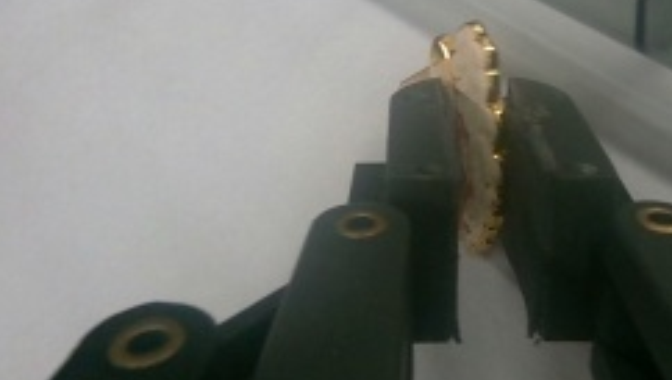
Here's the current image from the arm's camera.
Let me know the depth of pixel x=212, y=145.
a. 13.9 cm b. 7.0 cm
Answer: a.
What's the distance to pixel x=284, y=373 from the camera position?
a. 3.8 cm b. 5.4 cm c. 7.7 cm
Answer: b.
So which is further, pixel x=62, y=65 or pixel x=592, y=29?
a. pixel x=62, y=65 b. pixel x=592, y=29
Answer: a.
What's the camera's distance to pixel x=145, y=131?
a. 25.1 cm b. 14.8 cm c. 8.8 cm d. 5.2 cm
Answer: b.
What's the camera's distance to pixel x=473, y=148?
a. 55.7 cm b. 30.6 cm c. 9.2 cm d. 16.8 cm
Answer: c.
